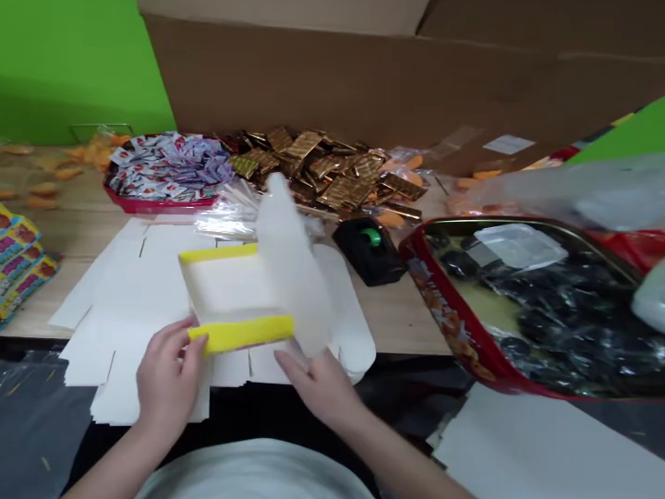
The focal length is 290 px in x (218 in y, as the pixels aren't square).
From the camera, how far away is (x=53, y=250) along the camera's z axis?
40.3 centimetres

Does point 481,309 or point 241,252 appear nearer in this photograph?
point 241,252

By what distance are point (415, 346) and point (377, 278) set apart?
0.139 metres

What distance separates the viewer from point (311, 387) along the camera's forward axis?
1.088 feet

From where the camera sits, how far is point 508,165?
2.663 ft

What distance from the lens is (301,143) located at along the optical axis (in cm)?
60.3

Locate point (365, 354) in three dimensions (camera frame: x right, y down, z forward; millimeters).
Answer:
(38, 194, 460)

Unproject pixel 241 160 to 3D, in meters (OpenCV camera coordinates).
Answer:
(-0.183, -0.244, 0.565)

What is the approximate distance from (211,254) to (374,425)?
34.3 centimetres

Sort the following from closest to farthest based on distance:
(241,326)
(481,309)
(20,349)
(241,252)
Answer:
(241,326) < (241,252) < (481,309) < (20,349)

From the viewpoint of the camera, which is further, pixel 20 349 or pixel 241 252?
pixel 20 349

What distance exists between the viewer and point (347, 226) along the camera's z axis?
1.910 feet

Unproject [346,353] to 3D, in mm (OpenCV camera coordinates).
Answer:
(12, 191, 448)

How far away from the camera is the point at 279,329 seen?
370mm

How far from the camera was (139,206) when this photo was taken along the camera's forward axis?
0.480 meters

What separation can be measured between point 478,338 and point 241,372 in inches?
12.77

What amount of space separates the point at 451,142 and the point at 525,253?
33.0cm

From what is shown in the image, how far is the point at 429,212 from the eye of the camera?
735 mm

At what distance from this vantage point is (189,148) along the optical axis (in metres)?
0.574

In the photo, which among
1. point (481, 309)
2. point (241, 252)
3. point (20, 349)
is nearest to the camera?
point (241, 252)

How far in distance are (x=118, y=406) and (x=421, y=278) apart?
521 millimetres

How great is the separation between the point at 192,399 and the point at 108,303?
233mm
